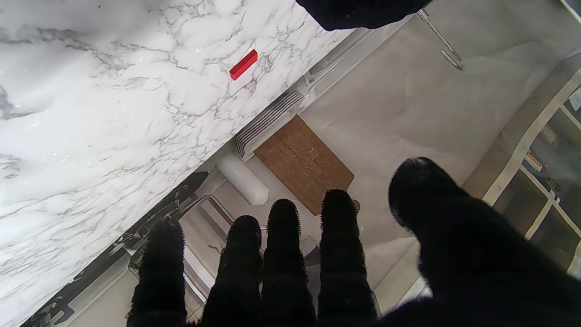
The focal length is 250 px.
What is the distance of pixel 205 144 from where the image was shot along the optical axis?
1.626ft

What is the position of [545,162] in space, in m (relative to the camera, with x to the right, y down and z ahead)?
(0.803, -0.012, 0.746)

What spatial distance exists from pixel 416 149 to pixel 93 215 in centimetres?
75.5

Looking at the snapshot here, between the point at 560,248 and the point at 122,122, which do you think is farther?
the point at 560,248

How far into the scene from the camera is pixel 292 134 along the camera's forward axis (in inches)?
27.19

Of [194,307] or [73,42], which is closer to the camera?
[73,42]

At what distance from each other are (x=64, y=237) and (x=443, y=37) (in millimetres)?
1023

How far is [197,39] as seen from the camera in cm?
21.5

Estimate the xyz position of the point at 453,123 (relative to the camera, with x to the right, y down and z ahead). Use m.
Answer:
(0.504, -0.127, 0.732)

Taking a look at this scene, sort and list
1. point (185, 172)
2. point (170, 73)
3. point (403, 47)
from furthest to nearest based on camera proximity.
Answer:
1. point (403, 47)
2. point (185, 172)
3. point (170, 73)

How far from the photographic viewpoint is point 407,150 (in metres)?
0.711

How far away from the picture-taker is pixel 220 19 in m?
0.218

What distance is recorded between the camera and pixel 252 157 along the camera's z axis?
2.217 ft

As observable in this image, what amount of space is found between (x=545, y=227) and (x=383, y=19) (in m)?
0.912

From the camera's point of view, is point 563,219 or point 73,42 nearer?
point 73,42

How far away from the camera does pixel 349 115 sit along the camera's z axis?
71.3cm

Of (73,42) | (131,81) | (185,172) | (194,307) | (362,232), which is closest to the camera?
(73,42)

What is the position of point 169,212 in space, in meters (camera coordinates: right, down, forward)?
(-0.295, 0.118, 0.638)

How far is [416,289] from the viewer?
66.3cm

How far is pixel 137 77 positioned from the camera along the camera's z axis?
0.197 meters

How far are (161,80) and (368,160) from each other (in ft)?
1.954

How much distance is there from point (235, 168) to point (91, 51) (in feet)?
1.701

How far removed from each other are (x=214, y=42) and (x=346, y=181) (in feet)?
1.761
